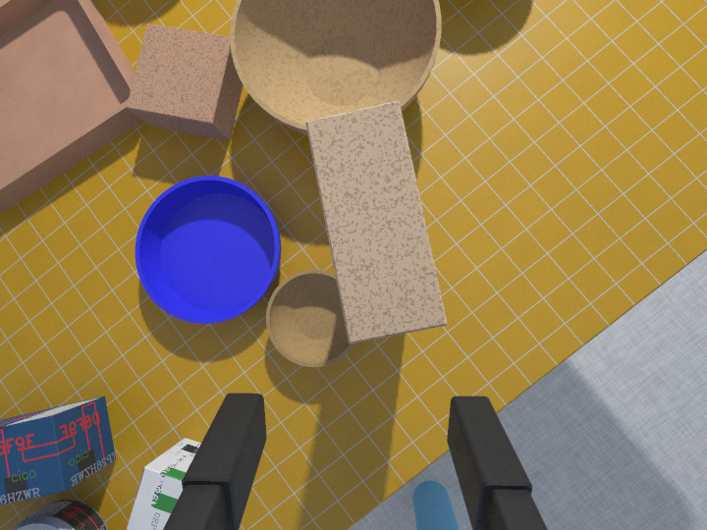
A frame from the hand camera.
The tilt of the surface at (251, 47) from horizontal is 62 deg.
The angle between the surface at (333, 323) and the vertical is 89 deg.
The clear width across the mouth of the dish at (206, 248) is 122 mm.
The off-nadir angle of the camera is 6 deg.
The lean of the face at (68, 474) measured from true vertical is 0 deg.
